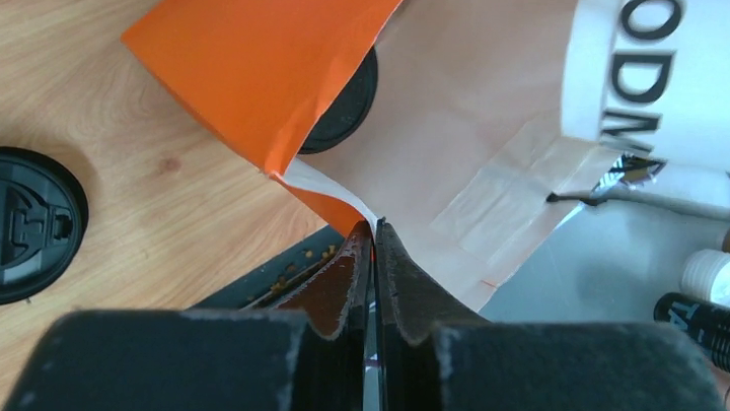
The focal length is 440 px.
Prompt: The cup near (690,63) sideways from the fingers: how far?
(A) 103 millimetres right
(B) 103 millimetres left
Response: A

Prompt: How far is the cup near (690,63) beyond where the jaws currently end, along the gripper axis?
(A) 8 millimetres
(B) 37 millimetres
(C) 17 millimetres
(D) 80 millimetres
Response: B

